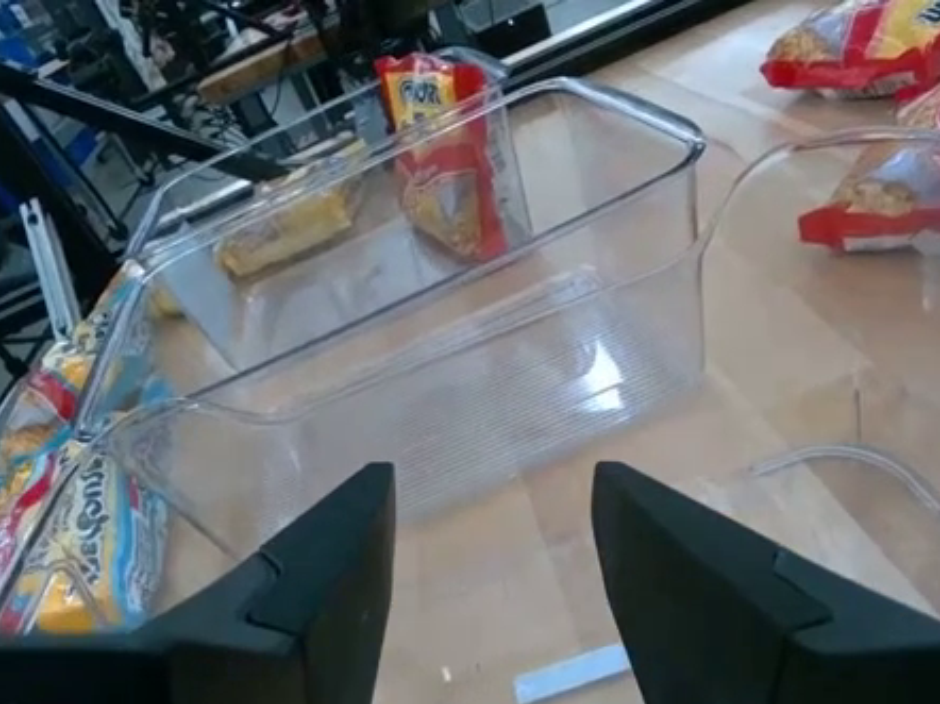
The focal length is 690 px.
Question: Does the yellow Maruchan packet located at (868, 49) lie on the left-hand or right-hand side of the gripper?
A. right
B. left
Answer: A

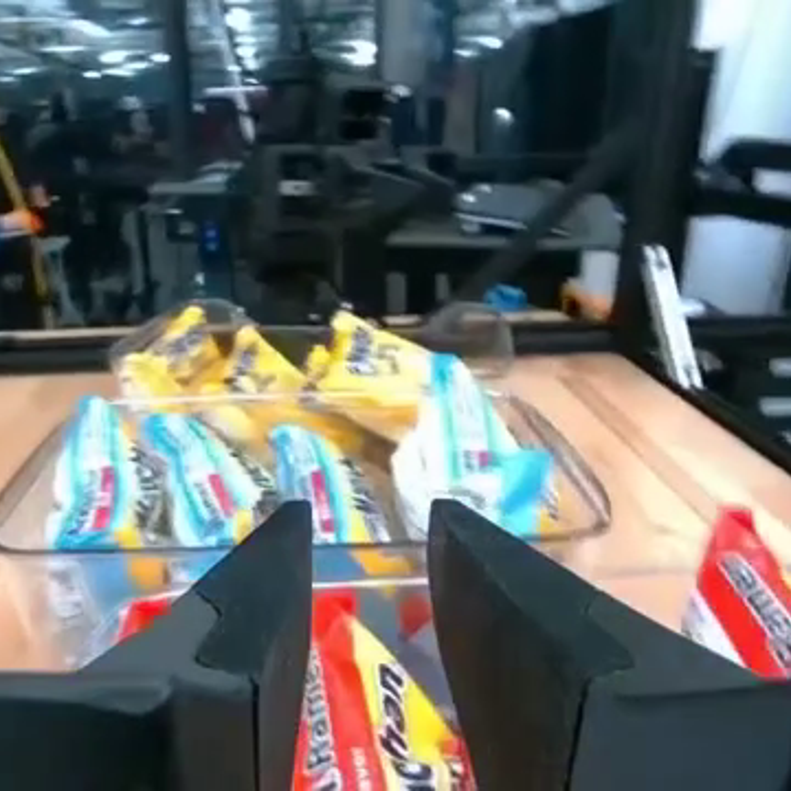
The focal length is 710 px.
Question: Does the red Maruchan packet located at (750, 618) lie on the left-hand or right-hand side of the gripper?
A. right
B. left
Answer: A

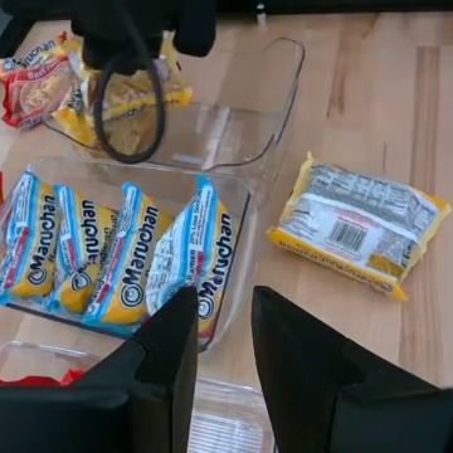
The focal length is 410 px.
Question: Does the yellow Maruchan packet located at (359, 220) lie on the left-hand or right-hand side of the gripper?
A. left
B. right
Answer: B

